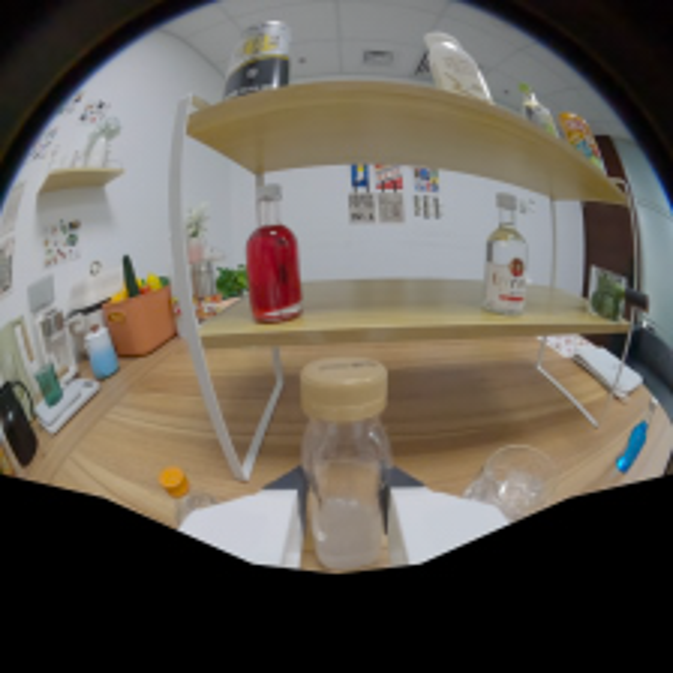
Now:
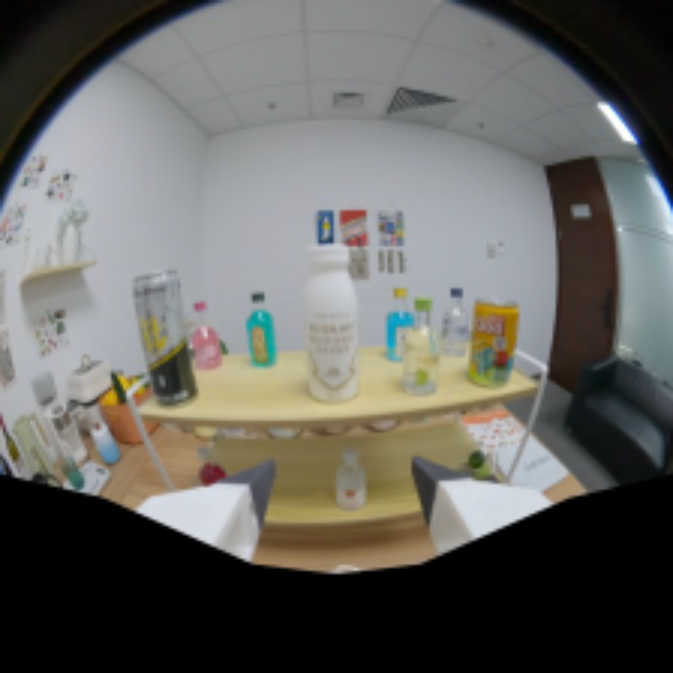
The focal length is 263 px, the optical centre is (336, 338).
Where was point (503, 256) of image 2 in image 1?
[533, 213]
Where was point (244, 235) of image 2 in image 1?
[274, 177]
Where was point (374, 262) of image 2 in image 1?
[409, 206]
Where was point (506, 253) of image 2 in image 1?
[537, 212]
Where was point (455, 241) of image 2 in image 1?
[488, 193]
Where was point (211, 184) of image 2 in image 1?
hidden
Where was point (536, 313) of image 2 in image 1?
[566, 276]
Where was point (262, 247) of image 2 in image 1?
[293, 188]
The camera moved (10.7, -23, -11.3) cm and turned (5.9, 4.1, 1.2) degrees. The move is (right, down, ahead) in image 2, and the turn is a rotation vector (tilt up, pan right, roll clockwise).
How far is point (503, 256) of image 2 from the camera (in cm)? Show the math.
In image 1: (533, 213)
Lens distortion: too large to triangulate
Depth by eye: about 202.7 cm
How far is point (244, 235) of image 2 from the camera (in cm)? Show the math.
In image 1: (274, 177)
Lens distortion: too large to triangulate
Depth by eye: about 189.7 cm
